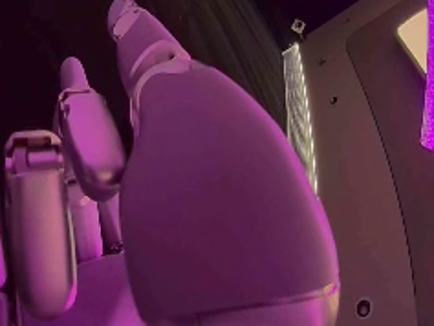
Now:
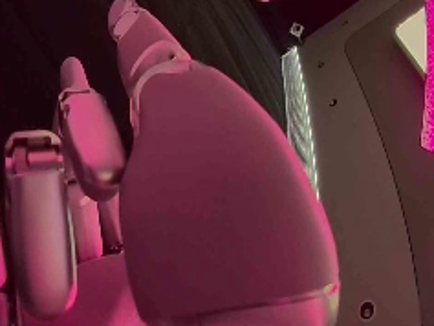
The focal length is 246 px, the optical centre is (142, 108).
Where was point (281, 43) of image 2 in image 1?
[282, 38]
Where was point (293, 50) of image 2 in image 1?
[295, 46]
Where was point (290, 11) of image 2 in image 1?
[292, 7]
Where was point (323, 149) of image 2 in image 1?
[323, 147]
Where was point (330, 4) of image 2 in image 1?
[333, 2]
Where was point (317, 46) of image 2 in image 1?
[319, 43]
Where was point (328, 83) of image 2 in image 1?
[329, 80]
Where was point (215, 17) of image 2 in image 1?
[217, 11]
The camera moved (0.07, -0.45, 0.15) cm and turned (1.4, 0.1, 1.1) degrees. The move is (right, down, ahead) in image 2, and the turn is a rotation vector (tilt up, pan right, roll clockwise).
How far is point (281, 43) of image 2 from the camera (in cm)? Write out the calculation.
Same point in image 1: (282, 38)
Lens distortion: too large to triangulate
Depth ≈ 245.8 cm
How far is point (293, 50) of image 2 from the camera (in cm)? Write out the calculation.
Same point in image 1: (295, 46)
Lens distortion: too large to triangulate
Depth ≈ 241.8 cm
